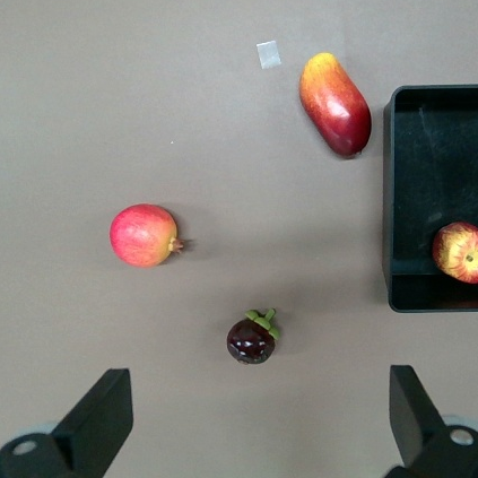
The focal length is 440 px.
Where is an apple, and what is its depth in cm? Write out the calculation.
Position in the image: (466, 254)
Endpoints: (453, 277), (477, 228)
Apparent size = √((477 − 453)² + (277 − 228)²) = 55 px
Real size ≈ 6.3 cm
Depth = focal length × real size ÷ apparent size = 440 × 6.3 ÷ 55 = 50.4 cm
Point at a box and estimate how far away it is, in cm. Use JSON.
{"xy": [457, 139], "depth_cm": 54.0}
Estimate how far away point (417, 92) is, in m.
0.452
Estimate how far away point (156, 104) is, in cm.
54.2
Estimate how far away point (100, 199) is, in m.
0.566
